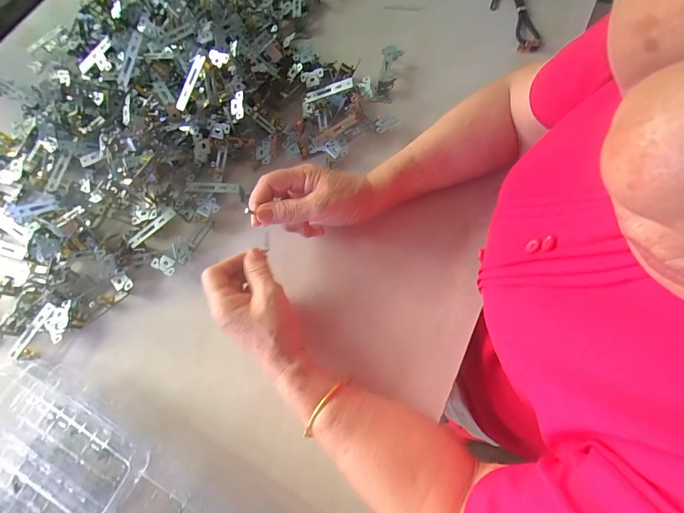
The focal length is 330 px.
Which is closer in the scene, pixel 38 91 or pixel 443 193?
pixel 443 193

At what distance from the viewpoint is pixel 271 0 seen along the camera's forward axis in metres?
0.542

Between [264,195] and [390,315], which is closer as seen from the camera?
[264,195]

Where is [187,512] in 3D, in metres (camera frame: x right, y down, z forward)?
(-0.136, 0.225, 0.289)

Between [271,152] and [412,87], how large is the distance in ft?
0.791

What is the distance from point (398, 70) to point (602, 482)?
0.531m

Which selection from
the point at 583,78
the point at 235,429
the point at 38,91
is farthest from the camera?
the point at 38,91

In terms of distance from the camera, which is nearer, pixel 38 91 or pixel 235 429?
pixel 235 429

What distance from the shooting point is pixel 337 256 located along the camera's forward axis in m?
0.419

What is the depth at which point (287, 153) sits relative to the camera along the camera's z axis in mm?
452

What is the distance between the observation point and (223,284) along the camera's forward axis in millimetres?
329

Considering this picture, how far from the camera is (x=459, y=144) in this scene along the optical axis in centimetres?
38.5

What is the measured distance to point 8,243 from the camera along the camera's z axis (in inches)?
16.75

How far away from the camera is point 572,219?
236 millimetres

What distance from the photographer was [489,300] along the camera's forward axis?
295mm

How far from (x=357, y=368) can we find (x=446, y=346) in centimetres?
10.4

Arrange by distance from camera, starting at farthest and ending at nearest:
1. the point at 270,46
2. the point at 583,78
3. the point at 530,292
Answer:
1. the point at 270,46
2. the point at 583,78
3. the point at 530,292

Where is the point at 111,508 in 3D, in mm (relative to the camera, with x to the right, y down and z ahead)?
(-191, 209, 274)

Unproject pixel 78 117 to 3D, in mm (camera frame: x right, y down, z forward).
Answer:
(-362, -191, 454)

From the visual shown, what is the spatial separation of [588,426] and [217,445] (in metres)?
0.332

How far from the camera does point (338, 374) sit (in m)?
0.360

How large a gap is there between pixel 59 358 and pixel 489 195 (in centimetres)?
56.4

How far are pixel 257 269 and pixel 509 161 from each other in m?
0.335
